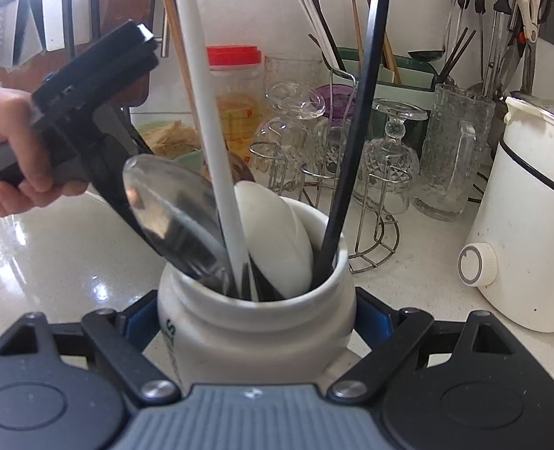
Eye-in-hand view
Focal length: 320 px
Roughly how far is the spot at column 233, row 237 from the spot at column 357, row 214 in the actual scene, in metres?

0.301

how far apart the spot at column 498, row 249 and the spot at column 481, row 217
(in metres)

0.044

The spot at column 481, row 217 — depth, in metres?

0.277

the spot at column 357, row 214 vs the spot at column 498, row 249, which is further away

spot at column 357, row 214

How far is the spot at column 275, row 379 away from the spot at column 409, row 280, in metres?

0.236

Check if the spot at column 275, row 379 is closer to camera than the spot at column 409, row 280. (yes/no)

yes

